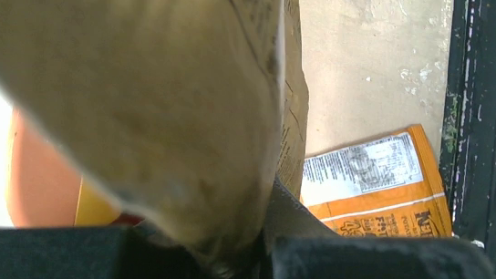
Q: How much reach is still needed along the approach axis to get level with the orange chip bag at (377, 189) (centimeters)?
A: approx. 13.3cm
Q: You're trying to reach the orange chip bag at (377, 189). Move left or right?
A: right
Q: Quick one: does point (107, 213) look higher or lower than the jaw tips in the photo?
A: lower
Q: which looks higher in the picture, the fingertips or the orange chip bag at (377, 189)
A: the fingertips
